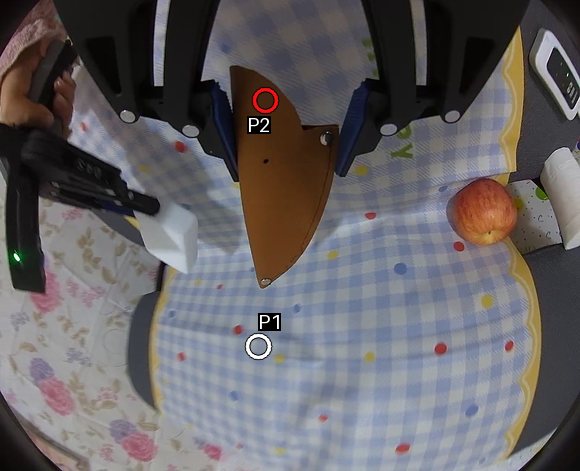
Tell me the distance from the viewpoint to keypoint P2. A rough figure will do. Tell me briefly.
About 3 inches from the camera.
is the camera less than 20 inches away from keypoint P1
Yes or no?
Yes.
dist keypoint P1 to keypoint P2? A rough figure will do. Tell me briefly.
10 inches or so.
